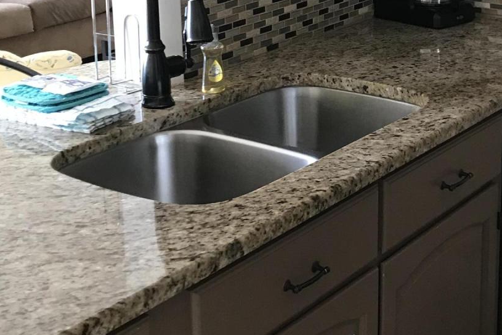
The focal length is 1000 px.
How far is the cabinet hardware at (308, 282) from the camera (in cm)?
159.4
